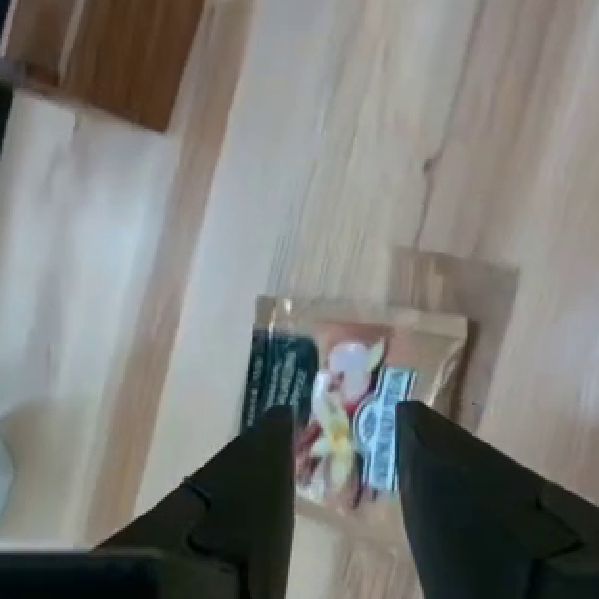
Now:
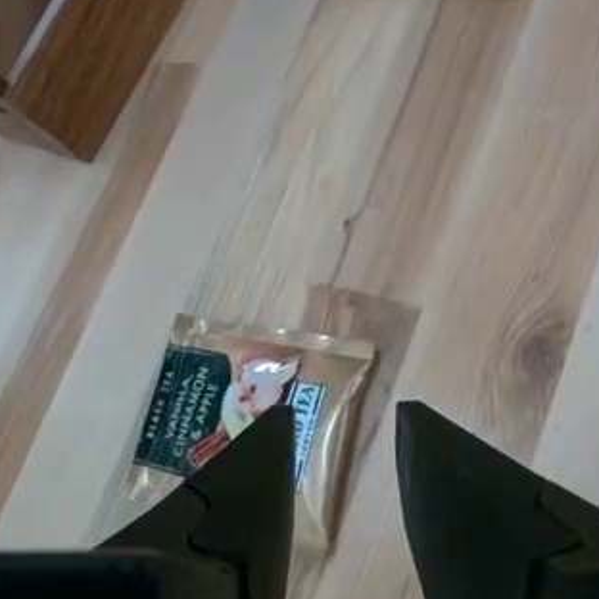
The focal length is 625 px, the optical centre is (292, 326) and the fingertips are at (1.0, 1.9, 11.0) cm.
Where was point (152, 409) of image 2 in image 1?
[247, 400]
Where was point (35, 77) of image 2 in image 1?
[84, 59]
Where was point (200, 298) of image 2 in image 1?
[282, 272]
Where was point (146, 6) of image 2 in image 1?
out of view
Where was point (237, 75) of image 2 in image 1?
out of view
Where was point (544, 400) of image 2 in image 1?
out of view
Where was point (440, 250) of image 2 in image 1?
[541, 187]
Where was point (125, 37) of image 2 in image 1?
out of view
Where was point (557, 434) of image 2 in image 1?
out of view
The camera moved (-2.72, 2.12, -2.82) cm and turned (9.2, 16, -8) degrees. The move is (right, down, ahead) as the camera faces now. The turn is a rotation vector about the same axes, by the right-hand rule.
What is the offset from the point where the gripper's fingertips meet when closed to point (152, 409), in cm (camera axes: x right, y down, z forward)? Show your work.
Same point in image 1: (247, 400)
Lens distortion: small
Corrected for the turn = (247, 400) rotated by (-9.2, -16, 8) degrees = (40, 493)
Disparity in x = 40 − 152 = -112 px
Pixels from centre = 40 − 292 = -252 px
Depth = (focal length × move right − pixels from centre × move ahead) / disparity = (625 × (-2.72) − (-252) × (-2.82)) / (-112) = (-1700 − 710.64) / (-112) = -2410.64 / (-112) = 21.5 cm
Right of the camera = (x − centre x) × depth / focal length = (152 − 292) × 21.5 / 625 = -4.8 cm
Down from the camera = (y − centre y) × depth / focal length = (409 − 326) × 21.5 / 625 = 2.9 cm
Offset = (right, down, depth) − fingertips = (-4.8, 2.9, 21.5) − (1.0, 1.9, 11.0) = (-5.8, 1.0, 10.5) cm
Is that point where the fingertips would close? no
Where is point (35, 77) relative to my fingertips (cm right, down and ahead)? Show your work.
Same point in image 1: (84, 59)
Lens distortion: small
Corrected for the turn = (84, 59) rotated by (-9.2, -16, 8) degrees = (-77, 104)
Disparity in x = -77 − 35 = -112 px
Pixels from centre = -77 − 292 = -369 px
Depth = (focal length × move right − pixels from centre × move ahead) / disparity = (625 × (-2.72) − (-369) × (-2.82)) / (-112) = (-1700 − 1040.58) / (-112) = -2740.58 / (-112) = 24.5 cm
Right of the camera = (x − centre x) × depth / focal length = (35 − 292) × 24.5 / 625 = -10.1 cm
Down from the camera = (y − centre y) × depth / focal length = (77 − 326) × 24.5 / 625 = -9.8 cm
Offset = (right, down, depth) − fingertips = (-10.1, -9.8, 24.5) − (1.0, 1.9, 11.0) = (-11.1, -11.7, 13.5) cm
Is that point where the fingertips would close? no
